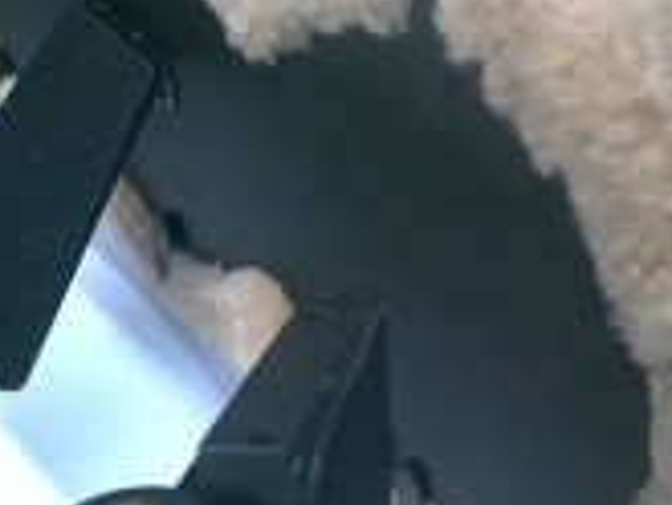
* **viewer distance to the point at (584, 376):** 4.7 in
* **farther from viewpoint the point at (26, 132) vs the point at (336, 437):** the point at (26, 132)
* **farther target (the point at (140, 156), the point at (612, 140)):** the point at (140, 156)
